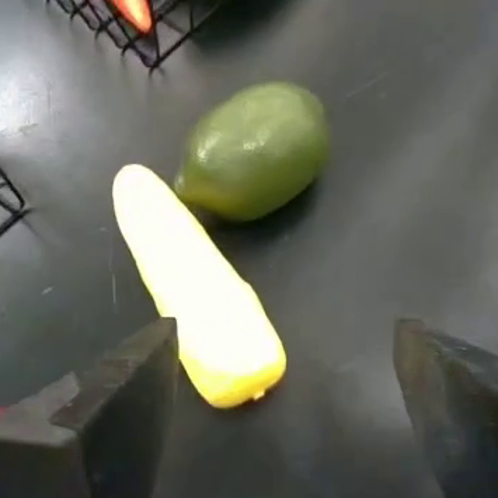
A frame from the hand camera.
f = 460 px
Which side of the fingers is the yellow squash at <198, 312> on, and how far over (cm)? Just about 2.9 centimeters left.
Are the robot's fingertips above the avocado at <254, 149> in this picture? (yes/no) No.
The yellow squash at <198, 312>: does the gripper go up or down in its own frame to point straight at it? Shift down.
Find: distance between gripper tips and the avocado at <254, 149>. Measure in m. 0.101 meters in a straight line.
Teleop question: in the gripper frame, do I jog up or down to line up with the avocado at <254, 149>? The gripper should go up.
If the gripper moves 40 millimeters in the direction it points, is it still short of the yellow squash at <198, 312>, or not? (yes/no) yes
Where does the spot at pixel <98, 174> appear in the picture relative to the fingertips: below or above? The spot at pixel <98, 174> appears above the fingertips in the picture.
